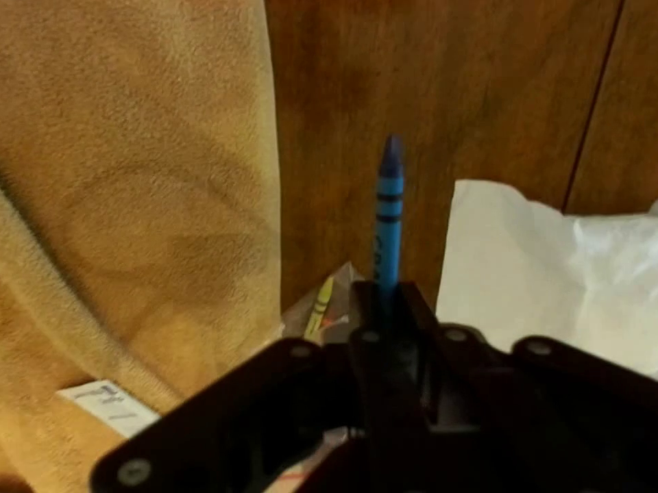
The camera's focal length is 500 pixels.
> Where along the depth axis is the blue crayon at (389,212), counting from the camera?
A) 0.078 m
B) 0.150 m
B
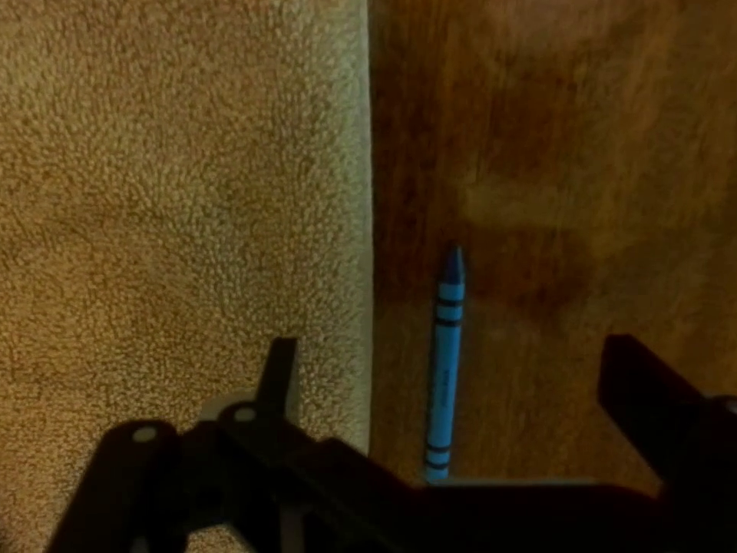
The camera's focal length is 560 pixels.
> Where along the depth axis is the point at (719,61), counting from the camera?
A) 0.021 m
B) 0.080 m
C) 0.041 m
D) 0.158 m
D
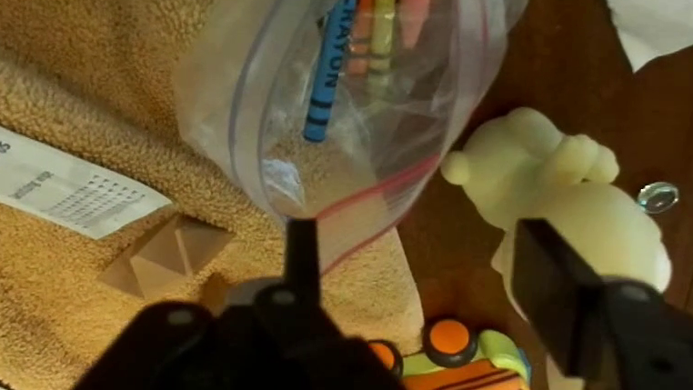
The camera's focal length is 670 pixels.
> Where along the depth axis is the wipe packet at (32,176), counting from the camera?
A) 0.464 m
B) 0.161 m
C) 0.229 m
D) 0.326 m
C
